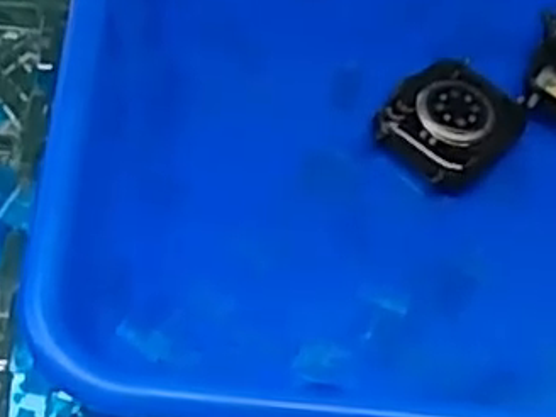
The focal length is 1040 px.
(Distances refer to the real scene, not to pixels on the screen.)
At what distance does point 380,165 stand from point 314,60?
0.05 m

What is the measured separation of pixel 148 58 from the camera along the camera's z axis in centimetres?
32.6

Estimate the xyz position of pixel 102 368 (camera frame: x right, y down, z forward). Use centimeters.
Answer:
(-4.3, 3.9, 25.3)

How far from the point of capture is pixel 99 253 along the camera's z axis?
27.9cm

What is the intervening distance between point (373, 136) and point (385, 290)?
0.172ft

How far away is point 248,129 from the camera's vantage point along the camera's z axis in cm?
32.3

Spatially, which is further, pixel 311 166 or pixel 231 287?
pixel 311 166

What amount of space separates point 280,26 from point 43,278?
13.8cm

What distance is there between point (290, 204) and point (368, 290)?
0.115ft

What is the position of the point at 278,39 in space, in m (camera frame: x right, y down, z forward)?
(0.000, -0.056, 0.348)

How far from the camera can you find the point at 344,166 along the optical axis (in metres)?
0.32

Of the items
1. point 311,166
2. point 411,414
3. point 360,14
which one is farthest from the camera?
point 360,14

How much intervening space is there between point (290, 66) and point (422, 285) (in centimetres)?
8.6

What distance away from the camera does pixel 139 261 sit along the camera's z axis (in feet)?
0.93

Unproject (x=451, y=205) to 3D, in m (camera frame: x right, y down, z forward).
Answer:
(0.052, -0.001, 0.321)

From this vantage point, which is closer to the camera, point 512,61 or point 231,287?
point 231,287

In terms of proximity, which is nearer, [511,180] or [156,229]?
[156,229]

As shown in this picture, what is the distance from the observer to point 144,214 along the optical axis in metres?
0.29

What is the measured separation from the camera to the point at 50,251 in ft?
0.86

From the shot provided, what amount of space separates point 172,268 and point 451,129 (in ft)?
0.32

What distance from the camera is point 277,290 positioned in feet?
0.97

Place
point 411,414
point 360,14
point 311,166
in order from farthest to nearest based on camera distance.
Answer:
1. point 360,14
2. point 311,166
3. point 411,414

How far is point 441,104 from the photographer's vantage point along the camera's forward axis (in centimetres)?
32.6
